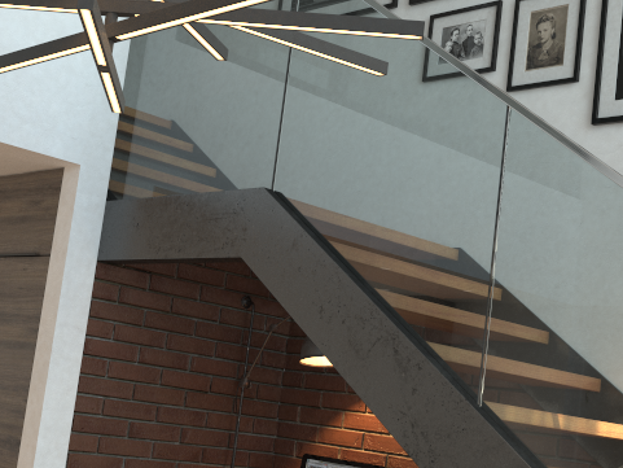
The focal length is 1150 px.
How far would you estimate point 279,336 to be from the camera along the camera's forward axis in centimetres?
578

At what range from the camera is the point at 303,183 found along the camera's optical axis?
4223mm

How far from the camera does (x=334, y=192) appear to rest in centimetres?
410

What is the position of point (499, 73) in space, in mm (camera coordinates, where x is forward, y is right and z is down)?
(5182, 834, -716)

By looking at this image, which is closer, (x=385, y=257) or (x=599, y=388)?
(x=599, y=388)

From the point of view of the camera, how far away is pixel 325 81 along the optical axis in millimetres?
4251

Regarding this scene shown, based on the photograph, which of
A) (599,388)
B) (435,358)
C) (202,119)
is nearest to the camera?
(599,388)

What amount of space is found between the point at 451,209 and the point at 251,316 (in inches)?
80.8

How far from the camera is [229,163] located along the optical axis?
14.9 feet

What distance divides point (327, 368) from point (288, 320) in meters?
0.38

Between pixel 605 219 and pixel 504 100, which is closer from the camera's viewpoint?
pixel 605 219

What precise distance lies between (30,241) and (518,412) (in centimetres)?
262

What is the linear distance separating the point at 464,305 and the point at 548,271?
1.02 feet

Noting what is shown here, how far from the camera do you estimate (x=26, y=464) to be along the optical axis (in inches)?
189

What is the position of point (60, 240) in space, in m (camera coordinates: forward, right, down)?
(4.96, -1.10, 0.03)

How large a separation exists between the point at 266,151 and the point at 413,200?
80 centimetres

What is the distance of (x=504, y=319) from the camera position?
347cm

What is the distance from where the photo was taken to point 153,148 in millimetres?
4951

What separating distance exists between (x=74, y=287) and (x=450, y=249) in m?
1.94

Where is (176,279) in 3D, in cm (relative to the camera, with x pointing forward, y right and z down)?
(533, -63, 21)

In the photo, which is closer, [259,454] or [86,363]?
[86,363]

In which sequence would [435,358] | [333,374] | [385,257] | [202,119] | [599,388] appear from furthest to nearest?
[333,374] → [202,119] → [385,257] → [435,358] → [599,388]

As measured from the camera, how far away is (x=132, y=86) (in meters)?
5.16
